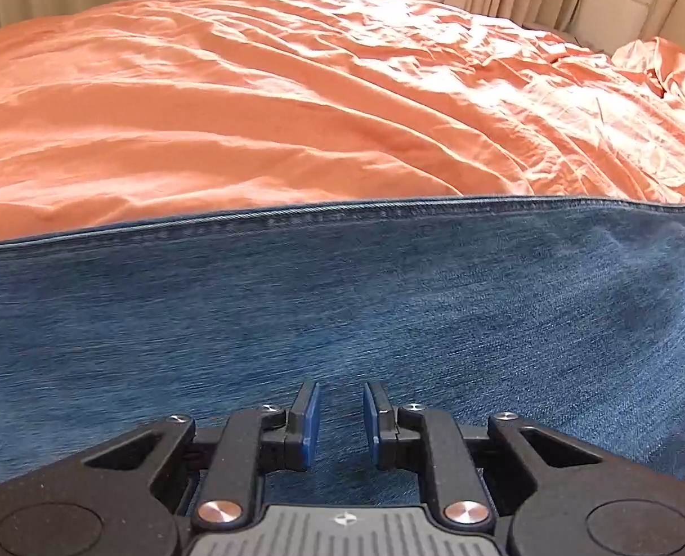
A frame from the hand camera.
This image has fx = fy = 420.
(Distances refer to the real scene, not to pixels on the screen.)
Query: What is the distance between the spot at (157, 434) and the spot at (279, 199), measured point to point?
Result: 20.3 cm.
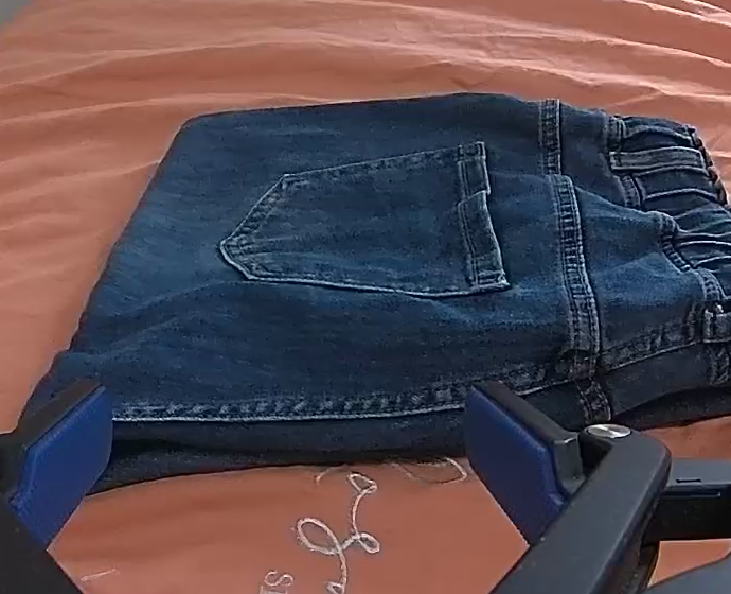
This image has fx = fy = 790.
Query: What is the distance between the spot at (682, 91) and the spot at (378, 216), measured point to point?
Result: 32.0 cm.
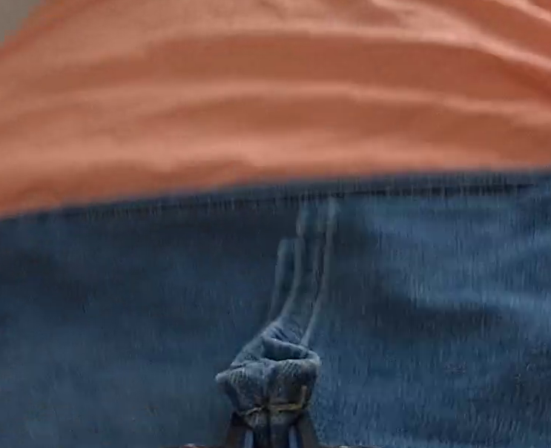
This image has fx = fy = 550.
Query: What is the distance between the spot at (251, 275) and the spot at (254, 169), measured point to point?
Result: 8.2 cm.
